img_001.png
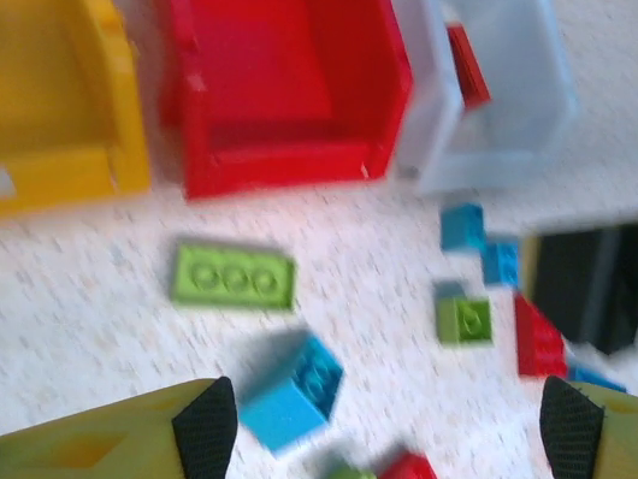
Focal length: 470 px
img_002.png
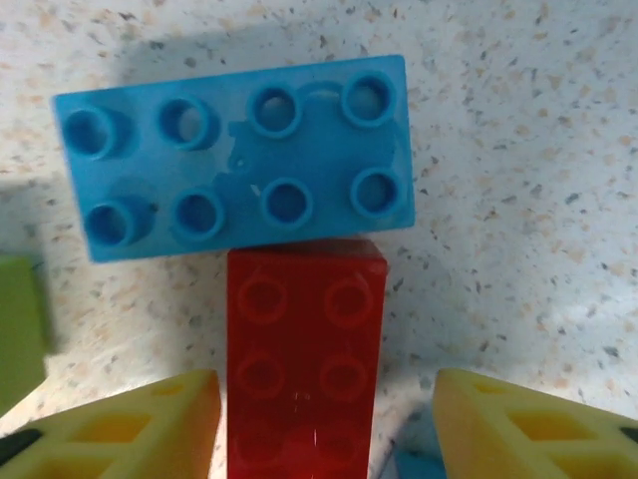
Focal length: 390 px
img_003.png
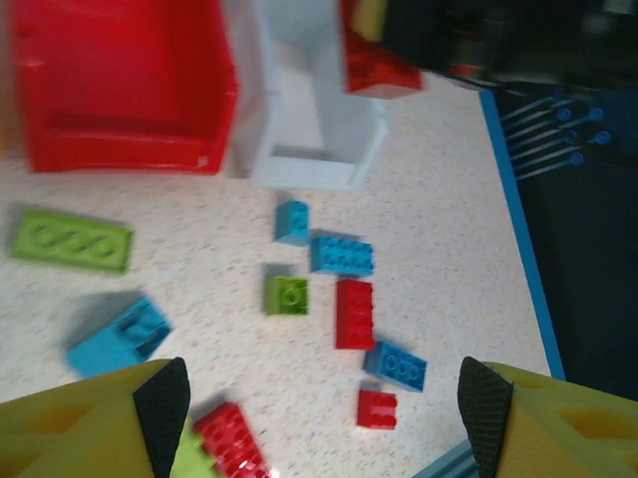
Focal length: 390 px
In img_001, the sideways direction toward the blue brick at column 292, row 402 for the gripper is left.
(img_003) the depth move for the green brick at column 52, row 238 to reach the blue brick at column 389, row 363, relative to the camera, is farther
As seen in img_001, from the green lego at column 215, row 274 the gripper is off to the right.
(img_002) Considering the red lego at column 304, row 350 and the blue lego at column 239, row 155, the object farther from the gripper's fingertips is the blue lego.
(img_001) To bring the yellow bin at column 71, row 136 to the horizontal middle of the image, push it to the right.
